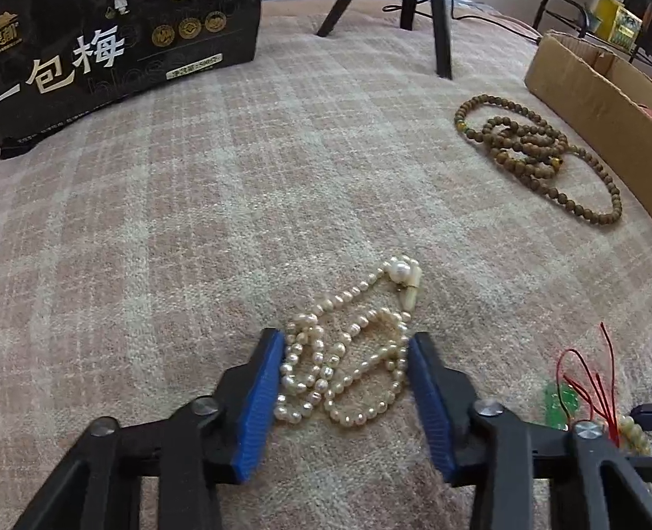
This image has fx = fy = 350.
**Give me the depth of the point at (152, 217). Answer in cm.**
15 cm

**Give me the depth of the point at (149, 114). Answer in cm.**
19 cm

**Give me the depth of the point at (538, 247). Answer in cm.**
15 cm

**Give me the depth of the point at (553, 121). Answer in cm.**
23 cm

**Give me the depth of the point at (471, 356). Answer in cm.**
12 cm

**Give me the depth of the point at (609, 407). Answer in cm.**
11 cm

